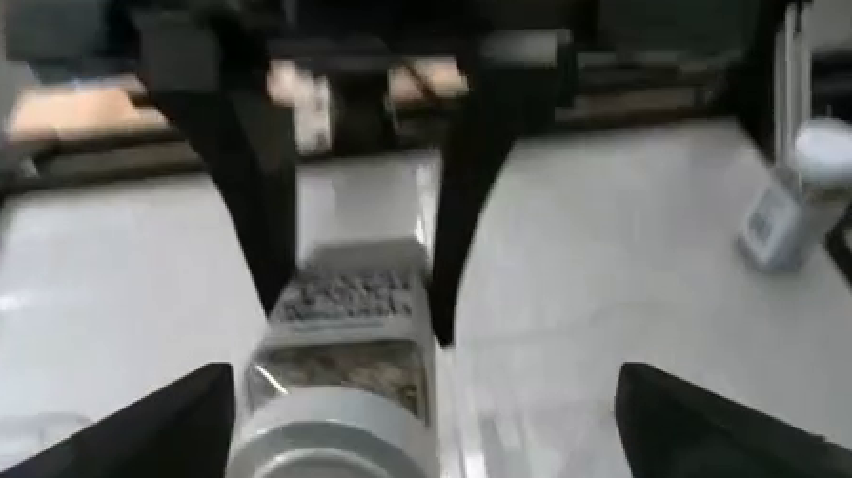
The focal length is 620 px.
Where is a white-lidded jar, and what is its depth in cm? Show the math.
Position in the image: (805, 197)
Edge pixels: (762, 270), (848, 124)
Size in pixels = √((848 - 762)² + (270 - 124)²) = 169 px
Actual size ≈ 11.7 cm
Distance = focal length · actual size / size in pixels = 620 · 11.7 / 169 = 42.9 cm
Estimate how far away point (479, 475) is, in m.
0.41
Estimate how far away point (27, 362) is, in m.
0.49
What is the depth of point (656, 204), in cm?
53.3
